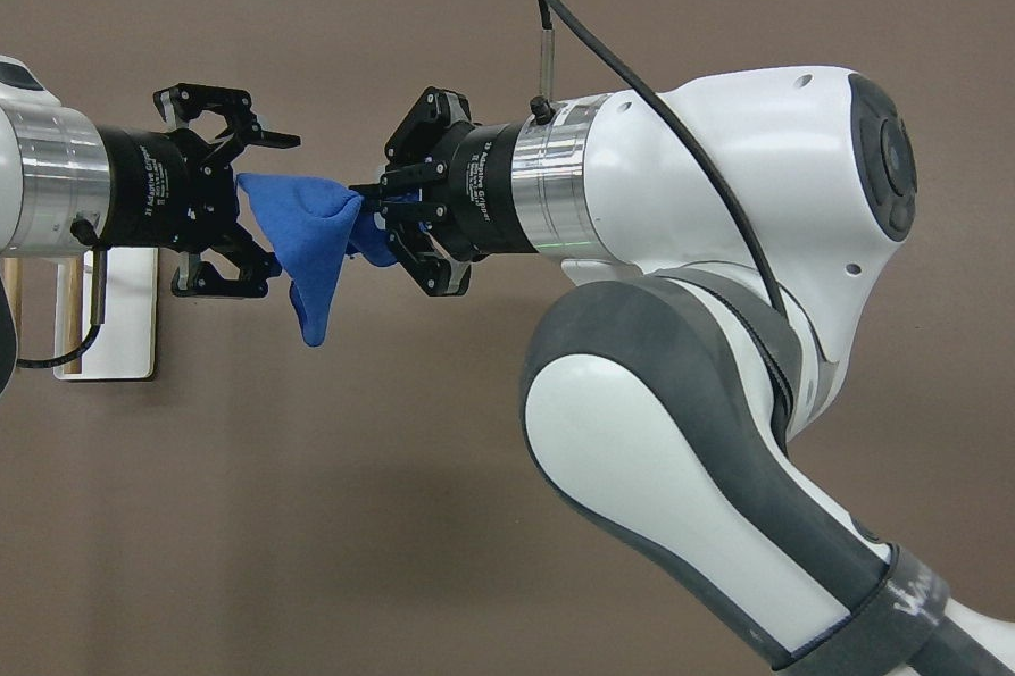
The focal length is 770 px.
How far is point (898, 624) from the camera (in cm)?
25.5
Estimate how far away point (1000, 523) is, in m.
0.837
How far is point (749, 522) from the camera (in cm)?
26.9
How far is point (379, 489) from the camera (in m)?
0.840
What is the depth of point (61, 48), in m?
0.879
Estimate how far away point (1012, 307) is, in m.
0.852
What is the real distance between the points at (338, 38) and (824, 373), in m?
0.747
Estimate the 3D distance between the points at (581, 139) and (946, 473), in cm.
66.8
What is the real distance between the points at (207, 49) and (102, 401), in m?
0.409
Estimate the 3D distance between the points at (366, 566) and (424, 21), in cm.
61.0
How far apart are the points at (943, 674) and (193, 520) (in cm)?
78.3
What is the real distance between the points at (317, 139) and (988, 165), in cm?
75.7
